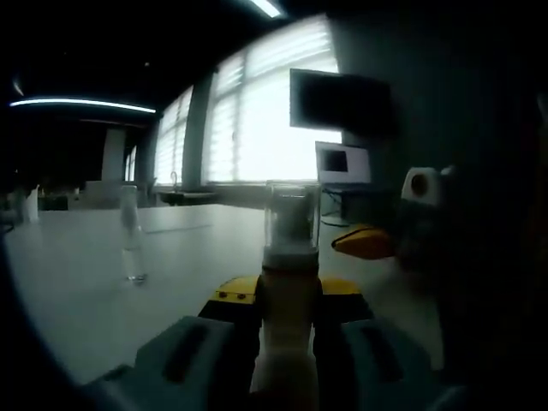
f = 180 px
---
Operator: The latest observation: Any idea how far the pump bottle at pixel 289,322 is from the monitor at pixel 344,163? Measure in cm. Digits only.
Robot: 96.1
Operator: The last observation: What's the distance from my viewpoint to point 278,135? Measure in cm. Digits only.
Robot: 155.5
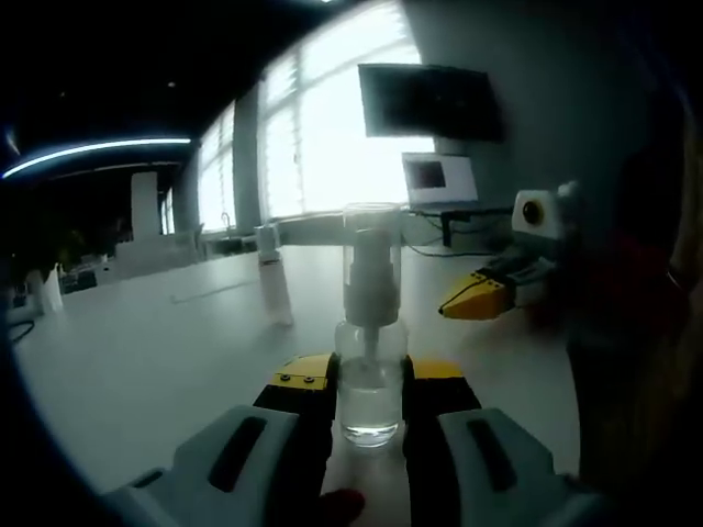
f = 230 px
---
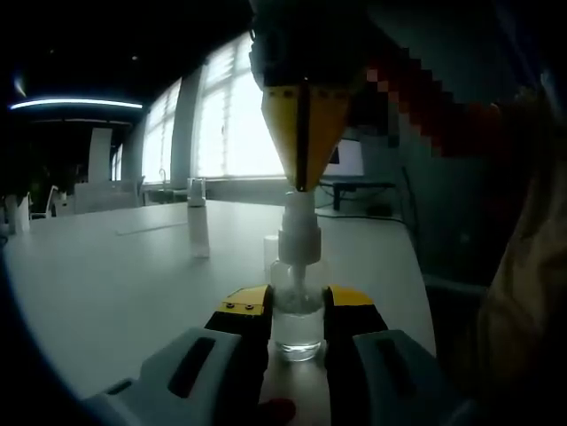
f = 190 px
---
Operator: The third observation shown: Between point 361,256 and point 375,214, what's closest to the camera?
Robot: point 361,256
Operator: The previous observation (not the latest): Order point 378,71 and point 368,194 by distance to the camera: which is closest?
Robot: point 378,71
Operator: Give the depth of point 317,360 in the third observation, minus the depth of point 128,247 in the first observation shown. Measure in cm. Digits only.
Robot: -6.6
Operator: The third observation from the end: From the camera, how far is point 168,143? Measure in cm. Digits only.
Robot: 309.2
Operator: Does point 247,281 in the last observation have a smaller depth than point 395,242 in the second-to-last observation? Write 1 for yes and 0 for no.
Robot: 0
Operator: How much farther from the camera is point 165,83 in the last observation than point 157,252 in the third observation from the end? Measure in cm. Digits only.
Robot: 237.6
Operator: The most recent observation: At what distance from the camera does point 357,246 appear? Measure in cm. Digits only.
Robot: 32.7
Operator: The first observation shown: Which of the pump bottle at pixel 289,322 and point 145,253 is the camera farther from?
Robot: point 145,253
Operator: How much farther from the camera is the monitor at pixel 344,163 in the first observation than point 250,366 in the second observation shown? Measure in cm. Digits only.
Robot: 76.1
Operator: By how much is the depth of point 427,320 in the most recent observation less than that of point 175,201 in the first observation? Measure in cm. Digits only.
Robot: 169.2
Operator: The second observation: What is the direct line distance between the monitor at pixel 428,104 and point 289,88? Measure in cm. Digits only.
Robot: 173.0
